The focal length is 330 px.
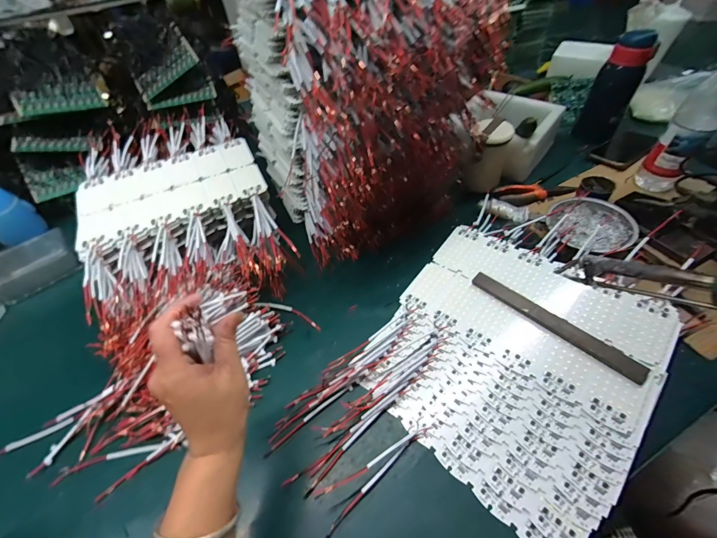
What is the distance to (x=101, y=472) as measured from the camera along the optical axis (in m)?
0.406

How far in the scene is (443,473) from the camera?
0.373 meters

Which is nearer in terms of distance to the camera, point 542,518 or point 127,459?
point 542,518

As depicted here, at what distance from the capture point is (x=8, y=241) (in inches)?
26.12

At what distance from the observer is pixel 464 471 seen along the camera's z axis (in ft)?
1.217

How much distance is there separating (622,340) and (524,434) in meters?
0.169

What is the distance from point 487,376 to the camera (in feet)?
1.362

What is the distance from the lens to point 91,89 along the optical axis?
0.679m

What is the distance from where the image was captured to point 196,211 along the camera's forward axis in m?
0.536

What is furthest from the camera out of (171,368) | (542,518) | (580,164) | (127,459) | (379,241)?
(580,164)

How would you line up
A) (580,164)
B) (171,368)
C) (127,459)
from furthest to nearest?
(580,164), (127,459), (171,368)

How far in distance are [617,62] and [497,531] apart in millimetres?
819

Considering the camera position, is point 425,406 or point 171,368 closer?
point 171,368

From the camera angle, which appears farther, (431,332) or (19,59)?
(19,59)

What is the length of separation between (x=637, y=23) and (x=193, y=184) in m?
0.971

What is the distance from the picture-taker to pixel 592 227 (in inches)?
22.70

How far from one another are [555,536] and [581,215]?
489mm

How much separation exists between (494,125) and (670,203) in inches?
12.46

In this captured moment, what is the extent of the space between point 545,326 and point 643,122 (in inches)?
28.15

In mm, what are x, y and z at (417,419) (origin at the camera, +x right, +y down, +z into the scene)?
(73, 187, 410)

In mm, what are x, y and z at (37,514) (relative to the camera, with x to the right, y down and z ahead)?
(-375, 286, 385)

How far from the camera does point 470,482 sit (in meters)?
0.364

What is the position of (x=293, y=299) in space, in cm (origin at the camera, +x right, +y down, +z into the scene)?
(-11.0, 5.1, 55.4)
